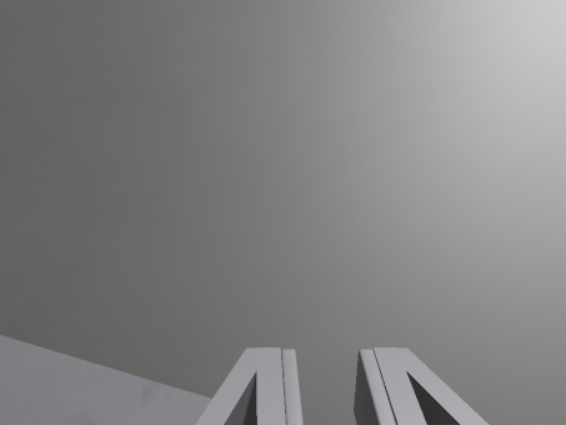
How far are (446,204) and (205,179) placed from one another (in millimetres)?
56

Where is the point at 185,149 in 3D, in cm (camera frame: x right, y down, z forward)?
(-2.5, -1.6, 14.2)

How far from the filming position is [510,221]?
122 millimetres

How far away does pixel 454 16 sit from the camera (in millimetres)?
155

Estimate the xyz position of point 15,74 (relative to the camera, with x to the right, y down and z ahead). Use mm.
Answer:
(-79, -41, 164)

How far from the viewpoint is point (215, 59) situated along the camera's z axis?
0.16m

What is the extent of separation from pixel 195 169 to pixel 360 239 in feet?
0.14

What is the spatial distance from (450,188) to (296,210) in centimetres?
3.4

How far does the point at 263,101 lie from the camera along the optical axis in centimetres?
14.7

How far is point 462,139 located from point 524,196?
1.9 centimetres

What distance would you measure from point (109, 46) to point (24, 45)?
28 millimetres

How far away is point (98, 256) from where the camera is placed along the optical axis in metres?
0.13

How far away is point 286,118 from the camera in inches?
5.66

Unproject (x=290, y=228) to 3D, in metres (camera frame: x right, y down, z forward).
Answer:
(0.002, 0.003, 0.127)

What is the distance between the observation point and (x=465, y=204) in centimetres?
12.5

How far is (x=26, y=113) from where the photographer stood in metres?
0.16

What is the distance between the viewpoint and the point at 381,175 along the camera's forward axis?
5.18 inches
